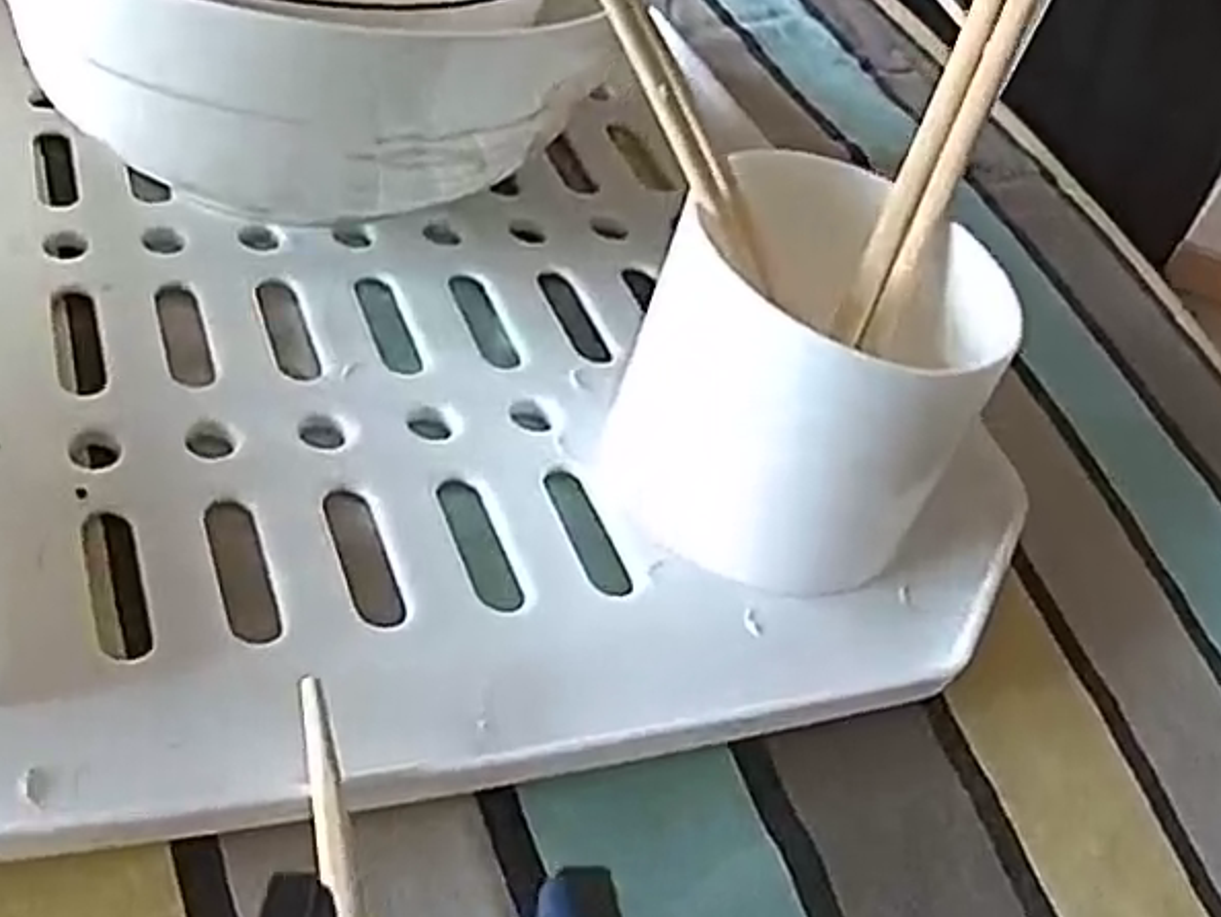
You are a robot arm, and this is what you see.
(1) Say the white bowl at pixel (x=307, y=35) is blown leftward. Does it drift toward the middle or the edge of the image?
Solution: The edge.
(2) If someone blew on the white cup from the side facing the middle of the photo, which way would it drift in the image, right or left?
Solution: Right.
